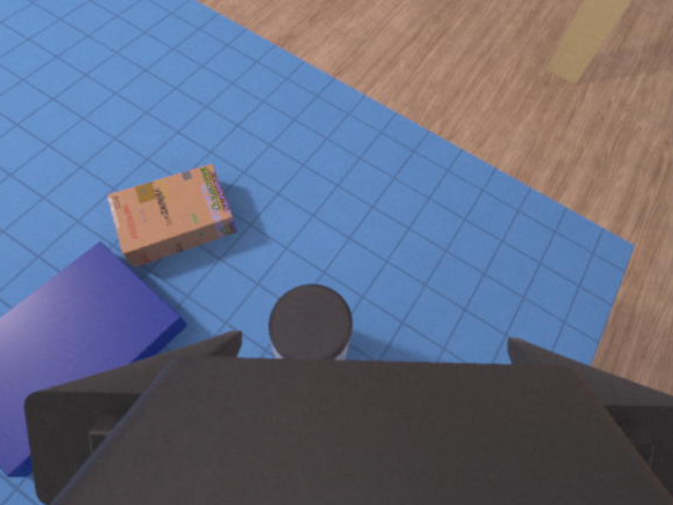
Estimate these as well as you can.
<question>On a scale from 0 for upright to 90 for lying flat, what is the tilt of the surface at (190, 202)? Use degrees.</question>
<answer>90</answer>
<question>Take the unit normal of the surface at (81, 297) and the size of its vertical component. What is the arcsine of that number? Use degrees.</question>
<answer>90</answer>
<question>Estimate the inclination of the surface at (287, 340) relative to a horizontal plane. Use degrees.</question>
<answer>0</answer>
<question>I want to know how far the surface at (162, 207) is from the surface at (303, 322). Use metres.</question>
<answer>0.23</answer>
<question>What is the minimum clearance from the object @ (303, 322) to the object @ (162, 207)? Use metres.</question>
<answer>0.13</answer>
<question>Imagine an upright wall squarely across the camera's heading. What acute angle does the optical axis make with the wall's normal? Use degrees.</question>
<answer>66</answer>
